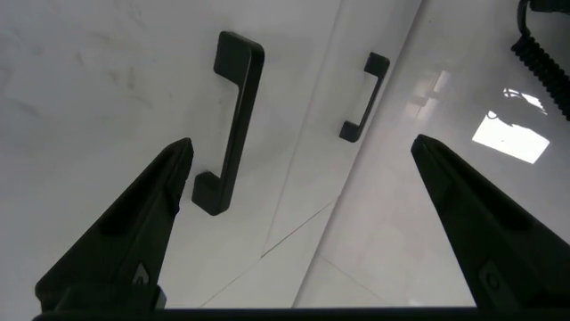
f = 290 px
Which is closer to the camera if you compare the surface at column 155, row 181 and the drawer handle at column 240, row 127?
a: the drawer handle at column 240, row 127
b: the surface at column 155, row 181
b
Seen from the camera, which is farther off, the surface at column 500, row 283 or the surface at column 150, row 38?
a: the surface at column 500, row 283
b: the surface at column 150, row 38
b
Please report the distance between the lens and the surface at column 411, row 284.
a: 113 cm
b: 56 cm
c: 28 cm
b
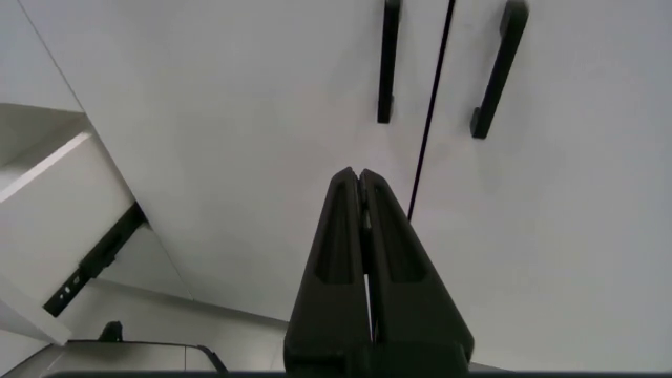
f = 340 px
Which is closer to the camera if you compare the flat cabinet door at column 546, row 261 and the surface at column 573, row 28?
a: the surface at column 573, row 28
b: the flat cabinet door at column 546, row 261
a
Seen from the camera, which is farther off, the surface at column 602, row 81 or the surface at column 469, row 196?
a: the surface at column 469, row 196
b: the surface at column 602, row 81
a
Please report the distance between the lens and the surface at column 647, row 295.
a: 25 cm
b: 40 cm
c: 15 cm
b
